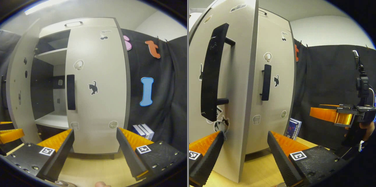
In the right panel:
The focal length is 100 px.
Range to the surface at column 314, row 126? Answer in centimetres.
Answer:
The surface at column 314, row 126 sits about 105.9 centimetres away.
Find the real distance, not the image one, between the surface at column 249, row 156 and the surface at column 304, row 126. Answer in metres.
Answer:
Looks like 0.822 metres.
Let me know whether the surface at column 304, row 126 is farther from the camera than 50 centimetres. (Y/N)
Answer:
Y.
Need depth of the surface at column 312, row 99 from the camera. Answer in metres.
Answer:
1.074 metres, roughly.
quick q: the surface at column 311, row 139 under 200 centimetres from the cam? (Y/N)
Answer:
Y.
